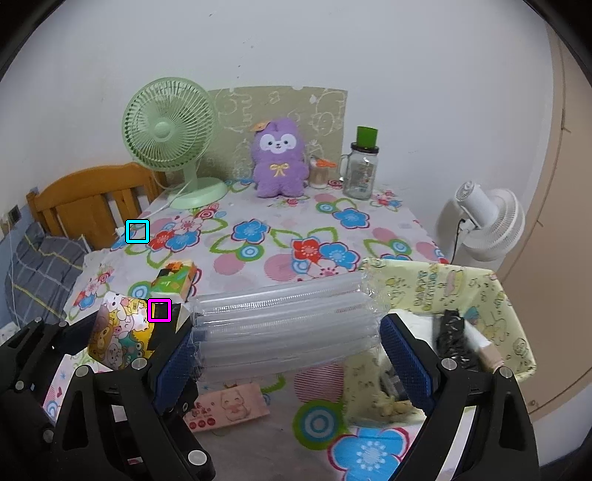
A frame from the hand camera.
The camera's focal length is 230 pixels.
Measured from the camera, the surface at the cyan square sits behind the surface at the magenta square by 32.0 cm.
